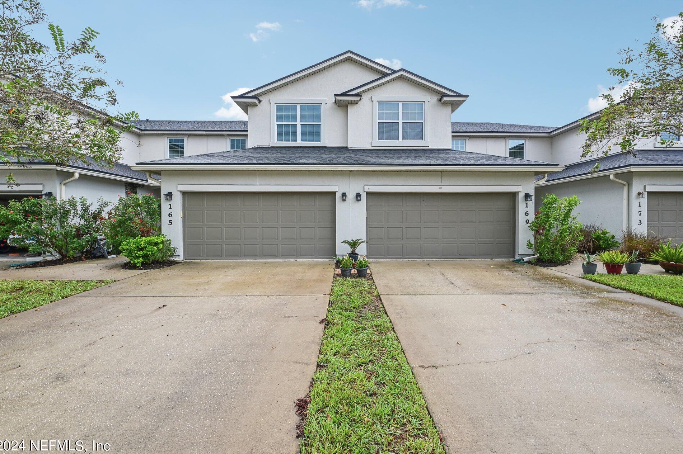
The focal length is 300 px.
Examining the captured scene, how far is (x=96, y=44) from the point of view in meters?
5.49

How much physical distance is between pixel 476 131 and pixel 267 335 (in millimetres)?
15627

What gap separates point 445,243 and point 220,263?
23.3 ft

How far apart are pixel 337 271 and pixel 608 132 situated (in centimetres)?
663

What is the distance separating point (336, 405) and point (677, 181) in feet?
45.3

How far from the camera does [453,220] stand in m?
9.52

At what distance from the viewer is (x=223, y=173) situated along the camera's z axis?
31.1ft

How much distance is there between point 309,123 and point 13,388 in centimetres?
1070

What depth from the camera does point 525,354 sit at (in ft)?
10.7

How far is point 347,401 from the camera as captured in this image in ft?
8.08

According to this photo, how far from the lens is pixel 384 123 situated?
37.1 ft

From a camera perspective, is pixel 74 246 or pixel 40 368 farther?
pixel 74 246

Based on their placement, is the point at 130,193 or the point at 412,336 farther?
the point at 130,193

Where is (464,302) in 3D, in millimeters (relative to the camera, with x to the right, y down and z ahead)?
(2158, 1318, 5157)

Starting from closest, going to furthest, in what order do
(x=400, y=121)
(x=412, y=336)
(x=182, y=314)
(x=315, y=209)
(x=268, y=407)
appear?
(x=268, y=407) < (x=412, y=336) < (x=182, y=314) < (x=315, y=209) < (x=400, y=121)

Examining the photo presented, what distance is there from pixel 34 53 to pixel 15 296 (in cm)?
430

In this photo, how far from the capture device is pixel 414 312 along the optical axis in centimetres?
470

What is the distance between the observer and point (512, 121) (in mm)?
20012

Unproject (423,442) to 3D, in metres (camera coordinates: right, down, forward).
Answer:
(0.56, 1.46, 2.02)

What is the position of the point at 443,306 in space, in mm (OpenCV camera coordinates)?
(1724, 1332, 4965)

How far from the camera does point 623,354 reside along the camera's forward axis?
127 inches

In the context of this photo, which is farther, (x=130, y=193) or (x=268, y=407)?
(x=130, y=193)

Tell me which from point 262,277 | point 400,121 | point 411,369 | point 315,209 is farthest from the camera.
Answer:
point 400,121
